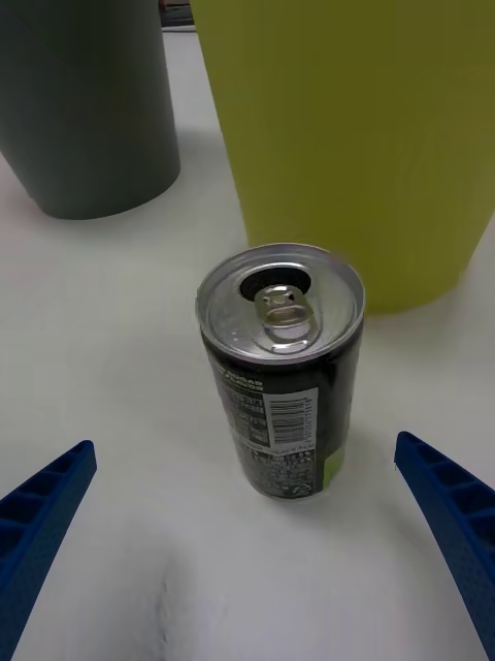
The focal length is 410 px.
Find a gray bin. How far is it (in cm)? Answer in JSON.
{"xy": [89, 103], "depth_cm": 30.5}
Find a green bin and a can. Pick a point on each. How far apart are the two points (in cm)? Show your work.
Green bin: pixel (361, 133), depth ≈ 16.9 cm
Can: pixel (282, 368), depth ≈ 11.0 cm
Gap in the image plane ≈ 10.1 cm
Depth gap = 16.9 − 11.0 = 5.9 cm
Straight-line distance = √(gap in the image plane² + depth gap²) = √(10.1² + 5.9²) = 11.7 cm
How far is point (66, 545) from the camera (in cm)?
17.4
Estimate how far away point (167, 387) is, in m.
0.233
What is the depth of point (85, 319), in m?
0.281
